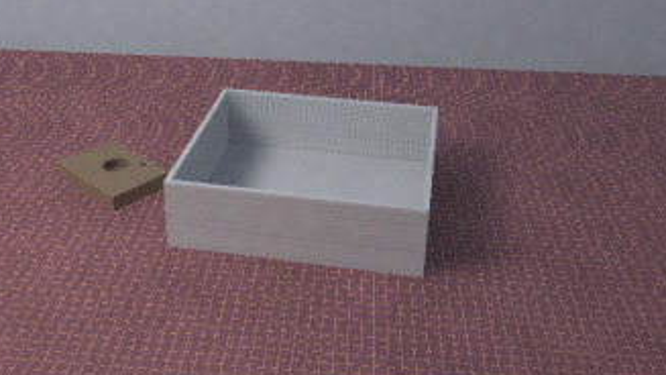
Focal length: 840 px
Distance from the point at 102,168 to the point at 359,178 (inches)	9 inches
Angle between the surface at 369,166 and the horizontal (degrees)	2 degrees
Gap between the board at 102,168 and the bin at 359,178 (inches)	1 inch
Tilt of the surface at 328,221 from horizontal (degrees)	90 degrees
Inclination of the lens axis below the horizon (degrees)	31 degrees
